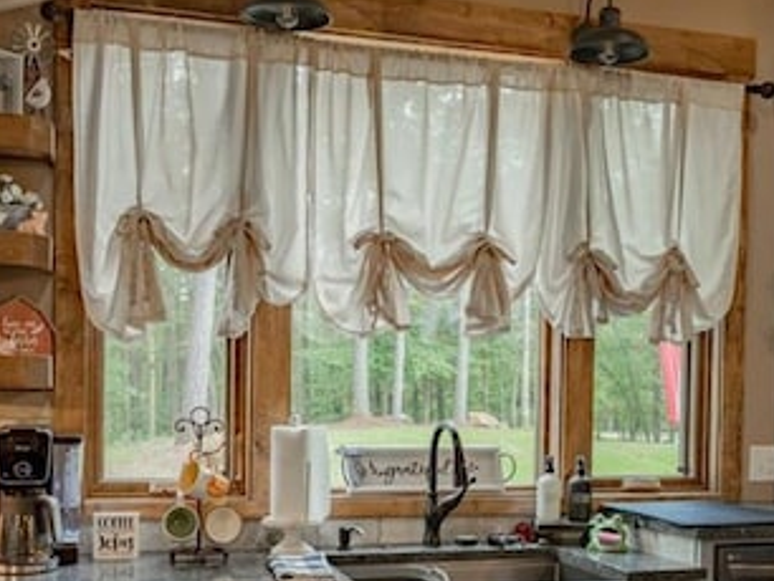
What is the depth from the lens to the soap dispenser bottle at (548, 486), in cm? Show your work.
Edges: (549, 454), (548, 525)
True size across the view ≈ 22.6 cm
Size in the image = sqrt((549 - 548)^2 + (525 - 454)^2) = 71 px
Focal length ≈ 1110 px
Distance = focal length * true size / size in the image = 1110 * 22.6 / 71 = 353.3 cm
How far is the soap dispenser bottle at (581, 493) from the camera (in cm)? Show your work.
Edges: (579, 455), (579, 522)
True size across the view ≈ 21.5 cm
Size in the image = 522 - 455 = 67 px
Distance = focal length * true size / size in the image = 1110 * 21.5 / 67 = 356.2 cm
